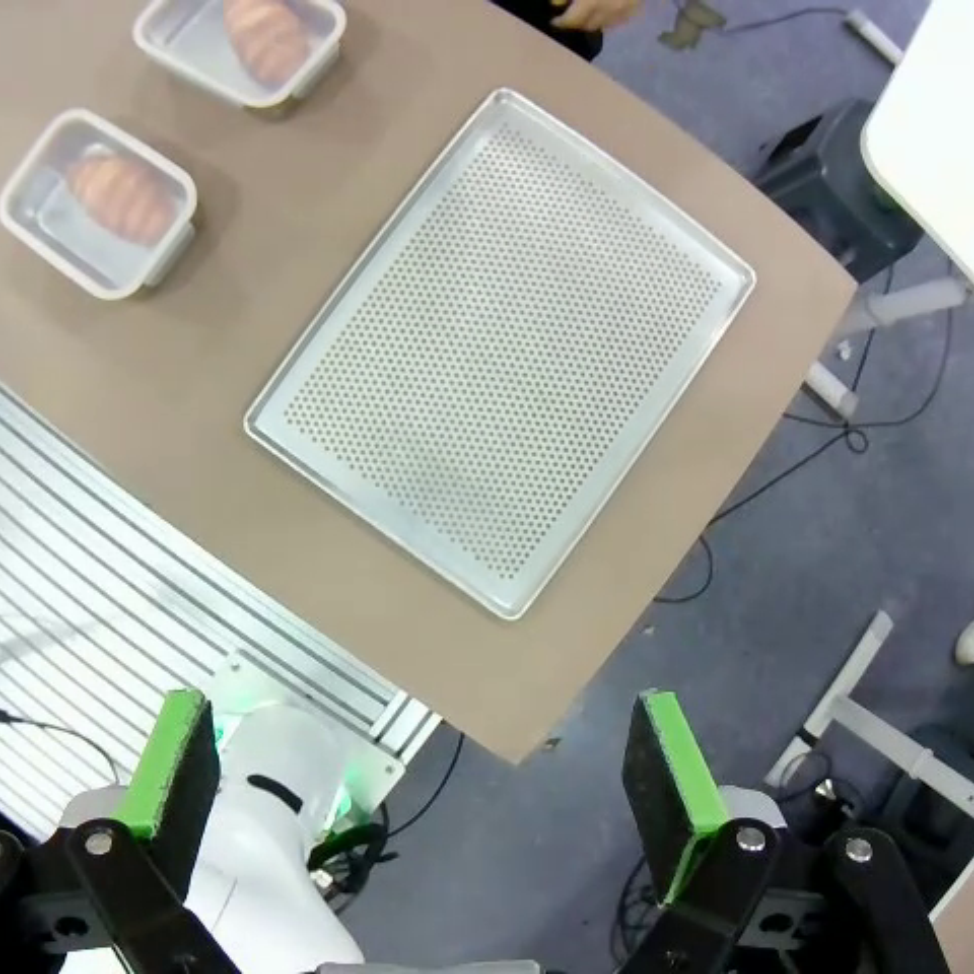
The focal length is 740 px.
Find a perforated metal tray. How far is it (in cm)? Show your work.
Pixel: (473, 390)
Edges: (366, 250), (640, 450)
Apparent size = √((640 − 366)² + (450 − 250)²) = 339 px
Real size ≈ 30.6 cm
Depth = focal length × real size ÷ apparent size = 740 × 30.6 ÷ 339 = 66.8 cm
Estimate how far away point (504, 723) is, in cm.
67.6
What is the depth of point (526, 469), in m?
0.66
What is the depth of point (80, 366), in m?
0.65
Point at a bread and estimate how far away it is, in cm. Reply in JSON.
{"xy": [118, 191], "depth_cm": 59.3}
